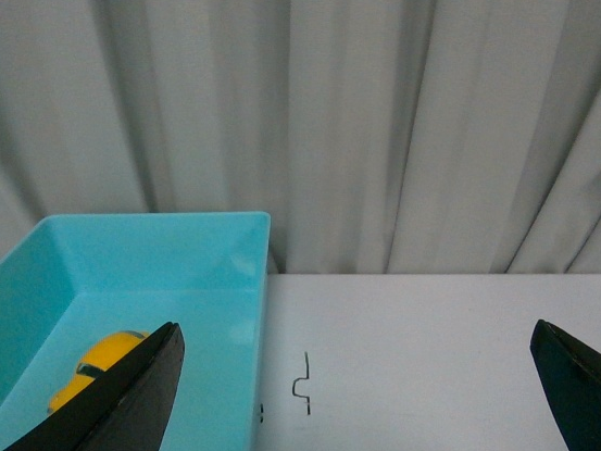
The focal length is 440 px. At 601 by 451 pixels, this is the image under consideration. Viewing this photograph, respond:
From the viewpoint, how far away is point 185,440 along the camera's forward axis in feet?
1.137

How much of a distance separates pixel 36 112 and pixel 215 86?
183mm

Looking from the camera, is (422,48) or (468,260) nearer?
(422,48)

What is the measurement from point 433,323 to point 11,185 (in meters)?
0.477

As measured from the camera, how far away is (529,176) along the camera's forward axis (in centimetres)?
46.9

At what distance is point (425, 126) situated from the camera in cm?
42.4

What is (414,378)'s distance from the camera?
0.404 meters

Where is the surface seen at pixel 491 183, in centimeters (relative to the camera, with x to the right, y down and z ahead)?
(20.6, -4.6, 46.2)

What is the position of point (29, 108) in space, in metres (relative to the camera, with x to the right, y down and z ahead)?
(-0.266, -0.115, 0.432)

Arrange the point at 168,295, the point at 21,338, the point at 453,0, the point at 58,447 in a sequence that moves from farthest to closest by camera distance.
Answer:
the point at 168,295 > the point at 21,338 > the point at 453,0 > the point at 58,447

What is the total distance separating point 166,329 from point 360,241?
433 millimetres

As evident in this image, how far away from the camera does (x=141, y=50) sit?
1.345 feet

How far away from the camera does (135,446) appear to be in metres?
0.079

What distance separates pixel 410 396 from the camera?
1.271 ft

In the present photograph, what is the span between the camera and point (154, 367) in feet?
0.276

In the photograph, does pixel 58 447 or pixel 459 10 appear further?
pixel 459 10

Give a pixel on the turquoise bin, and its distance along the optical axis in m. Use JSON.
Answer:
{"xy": [220, 295], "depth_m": 0.500}

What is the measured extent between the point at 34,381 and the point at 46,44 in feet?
1.007

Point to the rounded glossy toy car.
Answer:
(100, 368)
